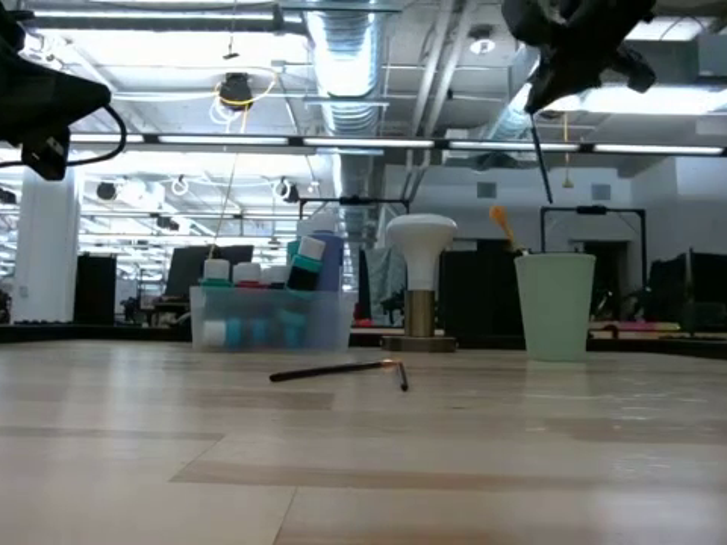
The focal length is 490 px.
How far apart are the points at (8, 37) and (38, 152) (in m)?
0.093
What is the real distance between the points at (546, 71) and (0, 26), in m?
0.508
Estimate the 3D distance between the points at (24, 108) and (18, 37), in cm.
10.6
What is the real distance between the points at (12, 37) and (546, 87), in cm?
49.9
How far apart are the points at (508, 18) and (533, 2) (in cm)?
2.8
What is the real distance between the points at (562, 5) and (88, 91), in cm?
45.2
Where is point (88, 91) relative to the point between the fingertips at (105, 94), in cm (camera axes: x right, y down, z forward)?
-0.9, 0.1, -0.8
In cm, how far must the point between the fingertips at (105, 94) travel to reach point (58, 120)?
4.1
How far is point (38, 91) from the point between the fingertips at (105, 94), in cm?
4.4
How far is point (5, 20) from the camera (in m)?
0.396
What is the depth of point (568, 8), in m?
0.495
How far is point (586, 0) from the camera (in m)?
0.472
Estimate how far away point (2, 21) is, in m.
0.394
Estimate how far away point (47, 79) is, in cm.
36.5
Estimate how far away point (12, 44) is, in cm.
41.0
